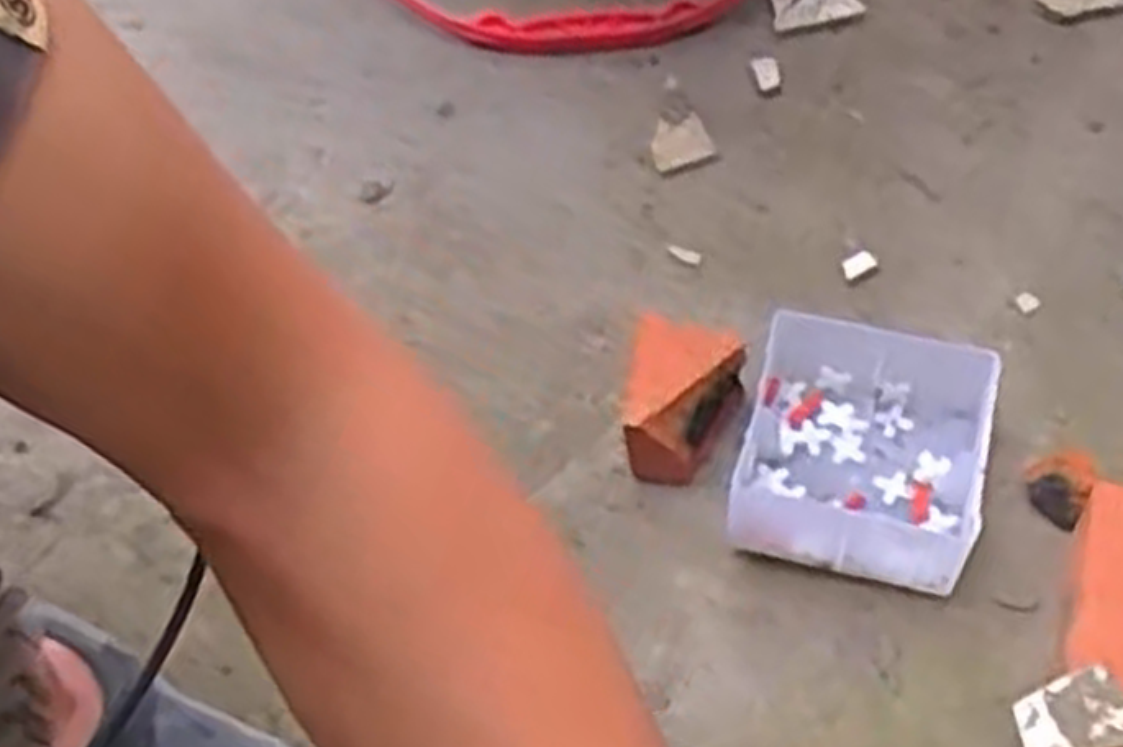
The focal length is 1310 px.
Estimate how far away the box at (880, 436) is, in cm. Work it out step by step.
Opposite edges: (742, 436), (985, 489)
Actual size ≈ 11.6 cm
Apparent size = sqrt((985 - 742)^2 + (489 - 436)^2) = 249 px
Distance = focal length * actual size / apparent size = 1310 * 11.6 / 249 = 61.0 cm
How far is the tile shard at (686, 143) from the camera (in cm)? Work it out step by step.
Opposite edges: (649, 158), (711, 137)
Actual size ≈ 3.6 cm
Apparent size = sqrt((711 - 649)^2 + (158 - 137)^2) = 65 px
Distance = focal length * actual size / apparent size = 1310 * 3.6 / 65 = 72.6 cm
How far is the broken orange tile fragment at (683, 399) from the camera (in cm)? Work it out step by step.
Opposite edges: (693, 322), (662, 485)
Actual size ≈ 7.9 cm
Apparent size = sqrt((693 - 662)^2 + (485 - 322)^2) = 166 px
Distance = focal length * actual size / apparent size = 1310 * 7.9 / 166 = 62.3 cm
